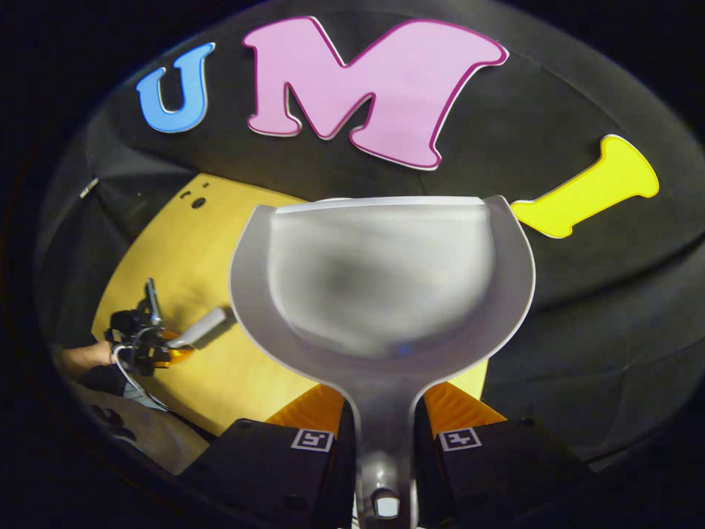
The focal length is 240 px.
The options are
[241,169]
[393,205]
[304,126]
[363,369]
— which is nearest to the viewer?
[363,369]

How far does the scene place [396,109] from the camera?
0.832ft

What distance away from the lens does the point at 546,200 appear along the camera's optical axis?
0.28 m

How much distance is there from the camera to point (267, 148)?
0.43m

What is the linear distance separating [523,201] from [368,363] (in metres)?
0.39

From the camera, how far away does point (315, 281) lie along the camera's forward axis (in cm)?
17.5

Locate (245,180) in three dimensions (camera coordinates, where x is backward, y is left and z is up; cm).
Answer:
(-61.0, 32.6, 28.3)

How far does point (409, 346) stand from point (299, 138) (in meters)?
0.43

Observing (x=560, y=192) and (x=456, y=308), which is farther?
(x=560, y=192)

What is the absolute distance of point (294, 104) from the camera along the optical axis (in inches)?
11.43

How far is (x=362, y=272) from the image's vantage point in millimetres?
172

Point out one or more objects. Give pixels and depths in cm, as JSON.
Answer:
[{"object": "dustpan", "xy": [379, 280], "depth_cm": 16.7}]

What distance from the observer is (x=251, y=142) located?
0.42 meters

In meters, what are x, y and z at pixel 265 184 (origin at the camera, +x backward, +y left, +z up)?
(-0.601, 0.252, 0.255)

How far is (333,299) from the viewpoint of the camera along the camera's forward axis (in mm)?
167

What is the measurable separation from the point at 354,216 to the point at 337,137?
0.26m

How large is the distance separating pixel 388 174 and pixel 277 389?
525mm

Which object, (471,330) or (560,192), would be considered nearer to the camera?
(471,330)
